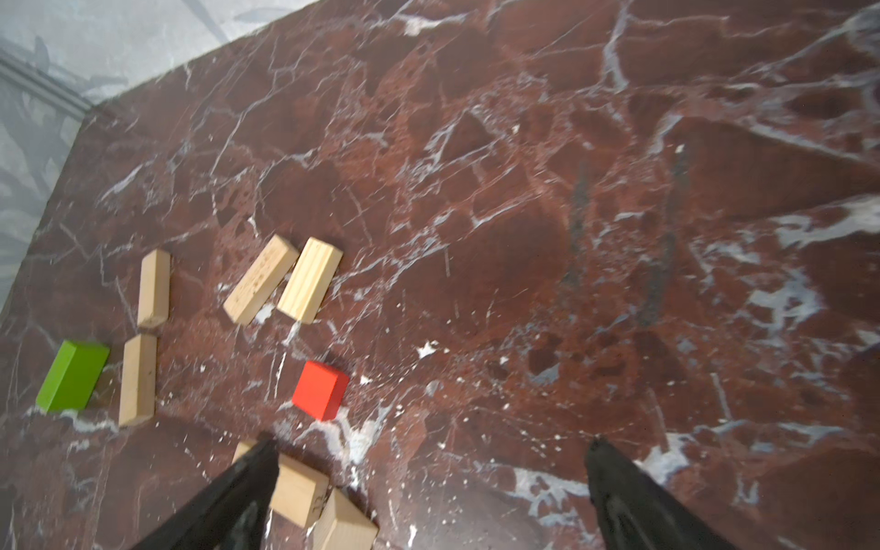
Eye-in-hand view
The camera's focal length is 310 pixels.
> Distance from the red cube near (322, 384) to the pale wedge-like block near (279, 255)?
Approximately 4.6 inches.
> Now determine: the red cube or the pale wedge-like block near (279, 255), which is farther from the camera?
The pale wedge-like block.
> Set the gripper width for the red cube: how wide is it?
Approximately 1.3 inches.
